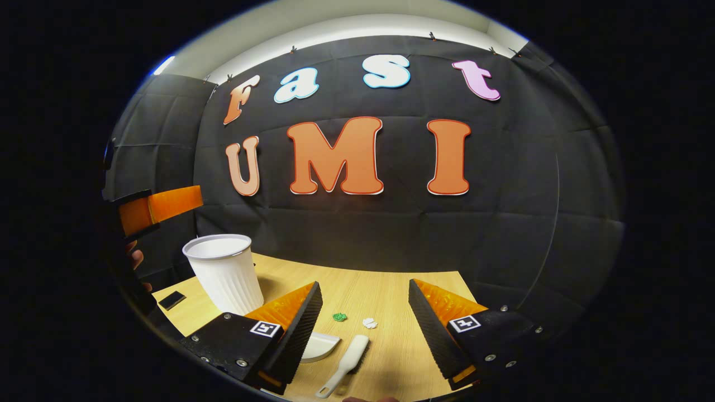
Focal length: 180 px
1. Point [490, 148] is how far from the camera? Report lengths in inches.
17.6 in, roughly.
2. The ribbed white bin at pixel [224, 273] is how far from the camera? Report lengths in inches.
12.5 in, roughly.
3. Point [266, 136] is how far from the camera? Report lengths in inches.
23.3 in, roughly.
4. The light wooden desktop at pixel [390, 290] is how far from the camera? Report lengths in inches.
22.1 in, roughly.
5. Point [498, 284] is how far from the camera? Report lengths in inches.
21.8 in, roughly.
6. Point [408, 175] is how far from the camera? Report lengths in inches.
21.2 in, roughly.
